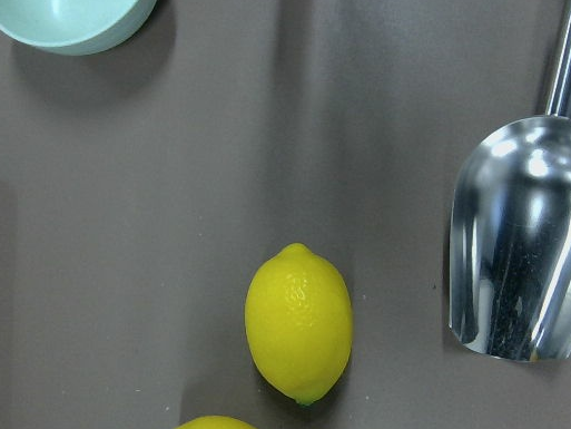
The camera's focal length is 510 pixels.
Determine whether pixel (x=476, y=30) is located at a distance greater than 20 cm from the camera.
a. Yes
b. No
a.

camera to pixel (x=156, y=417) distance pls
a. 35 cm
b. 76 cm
a.

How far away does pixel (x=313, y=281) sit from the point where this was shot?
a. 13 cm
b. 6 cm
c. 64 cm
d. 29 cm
d.

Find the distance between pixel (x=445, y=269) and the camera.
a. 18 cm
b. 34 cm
b.

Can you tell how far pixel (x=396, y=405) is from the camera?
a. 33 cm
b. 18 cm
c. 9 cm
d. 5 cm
a.

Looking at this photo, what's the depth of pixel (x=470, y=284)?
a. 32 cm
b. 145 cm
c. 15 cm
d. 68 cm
a.

